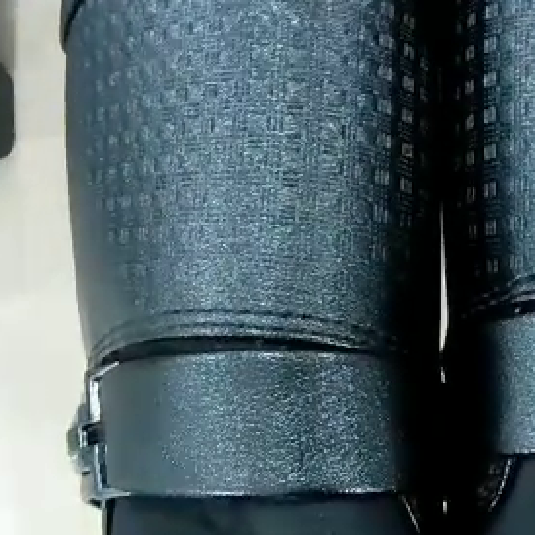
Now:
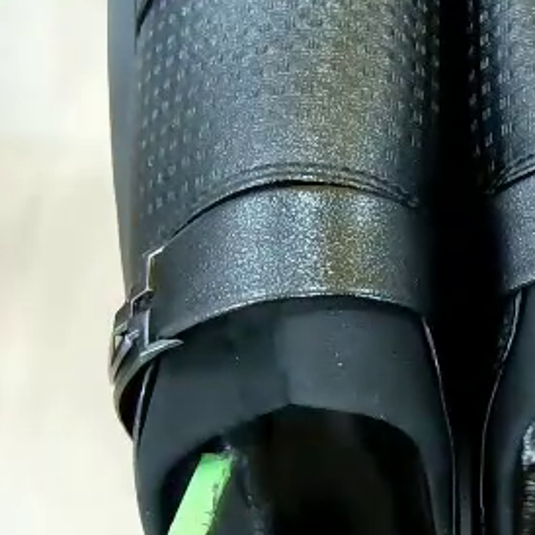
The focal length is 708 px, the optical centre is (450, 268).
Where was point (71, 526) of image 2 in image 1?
hidden
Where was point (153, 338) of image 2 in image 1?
moved
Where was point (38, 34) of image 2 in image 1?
out of view
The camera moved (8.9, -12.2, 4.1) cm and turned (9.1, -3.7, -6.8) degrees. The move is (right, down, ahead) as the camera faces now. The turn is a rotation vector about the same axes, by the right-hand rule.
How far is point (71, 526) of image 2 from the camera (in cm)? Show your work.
In image 1: hidden, so can't triangulate
Estimated depth ≈ 28.0 cm
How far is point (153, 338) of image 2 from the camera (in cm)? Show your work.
In image 1: it moved, so can't triangulate
Estimated depth ≈ 10.8 cm
